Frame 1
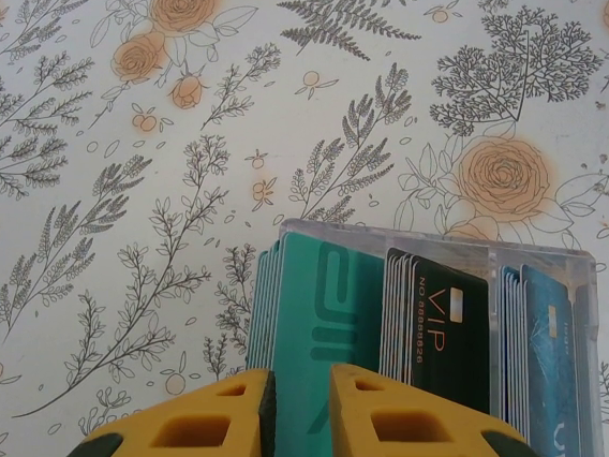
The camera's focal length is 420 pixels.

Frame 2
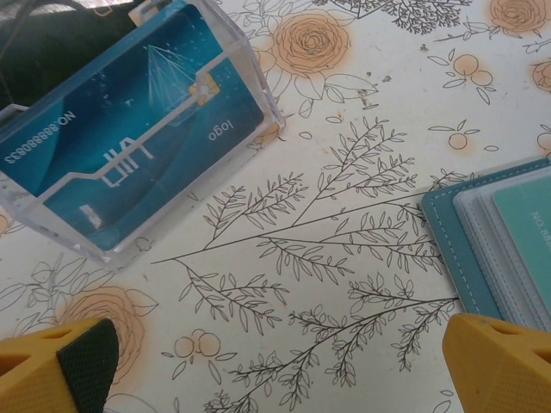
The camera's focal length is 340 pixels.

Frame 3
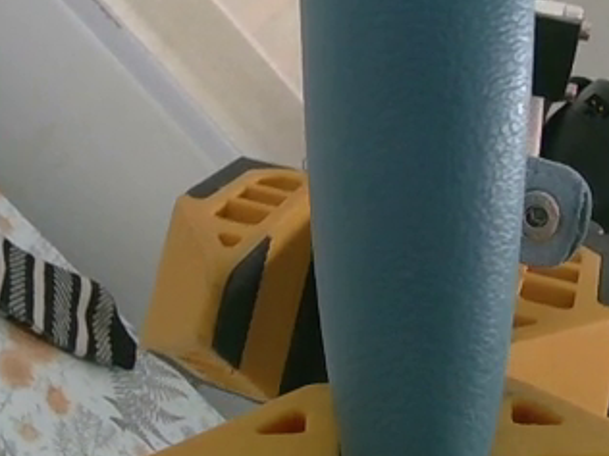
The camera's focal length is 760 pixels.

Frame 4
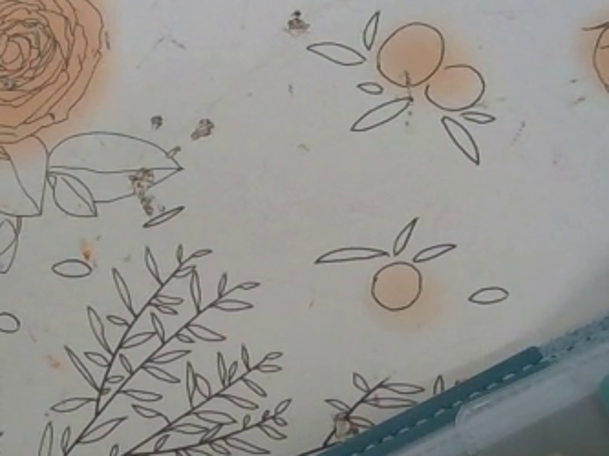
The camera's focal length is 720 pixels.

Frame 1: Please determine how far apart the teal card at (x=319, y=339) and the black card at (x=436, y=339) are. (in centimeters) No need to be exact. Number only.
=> 4
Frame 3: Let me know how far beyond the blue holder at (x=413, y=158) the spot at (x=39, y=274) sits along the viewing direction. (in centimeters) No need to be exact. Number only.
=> 59
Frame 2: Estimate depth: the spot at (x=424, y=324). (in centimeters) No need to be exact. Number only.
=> 13
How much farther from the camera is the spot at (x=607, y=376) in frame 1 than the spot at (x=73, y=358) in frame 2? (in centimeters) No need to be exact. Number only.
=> 9
